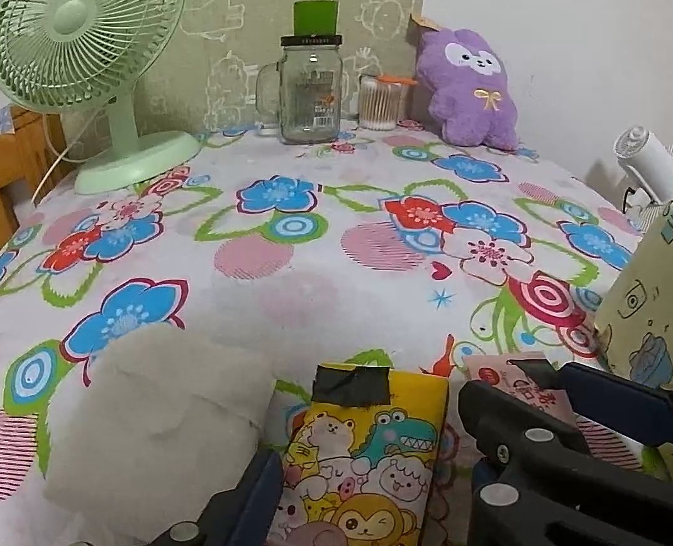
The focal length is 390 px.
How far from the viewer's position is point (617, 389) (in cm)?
10.3

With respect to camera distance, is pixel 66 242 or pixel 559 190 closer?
pixel 66 242

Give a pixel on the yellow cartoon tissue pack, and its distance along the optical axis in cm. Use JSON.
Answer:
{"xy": [371, 453], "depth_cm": 11.5}

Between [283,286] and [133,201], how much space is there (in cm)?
23.5

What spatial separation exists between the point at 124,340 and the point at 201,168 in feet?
1.04

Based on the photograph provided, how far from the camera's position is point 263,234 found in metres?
0.28

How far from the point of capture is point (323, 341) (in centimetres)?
19.2

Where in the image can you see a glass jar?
(308, 95)

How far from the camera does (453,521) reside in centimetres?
11.5

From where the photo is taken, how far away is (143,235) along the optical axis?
29.1 centimetres

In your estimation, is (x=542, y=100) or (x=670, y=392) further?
(x=542, y=100)

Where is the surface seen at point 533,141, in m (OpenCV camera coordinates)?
(0.378, -0.285, 0.677)

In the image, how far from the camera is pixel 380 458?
11.3 cm

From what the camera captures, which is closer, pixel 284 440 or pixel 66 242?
pixel 284 440

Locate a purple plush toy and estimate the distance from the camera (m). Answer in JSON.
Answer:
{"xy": [472, 89], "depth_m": 0.474}

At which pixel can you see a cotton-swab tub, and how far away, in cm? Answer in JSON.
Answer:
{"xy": [380, 102], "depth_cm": 51.6}

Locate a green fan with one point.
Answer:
(88, 39)

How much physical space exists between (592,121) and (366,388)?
0.84m

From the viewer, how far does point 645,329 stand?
0.14 m

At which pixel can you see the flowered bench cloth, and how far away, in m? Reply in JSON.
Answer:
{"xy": [308, 271], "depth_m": 0.240}

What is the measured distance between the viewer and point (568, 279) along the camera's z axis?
0.24 metres

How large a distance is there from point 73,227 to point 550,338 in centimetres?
41.6

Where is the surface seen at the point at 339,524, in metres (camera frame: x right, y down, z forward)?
(-0.001, 0.073, 0.096)
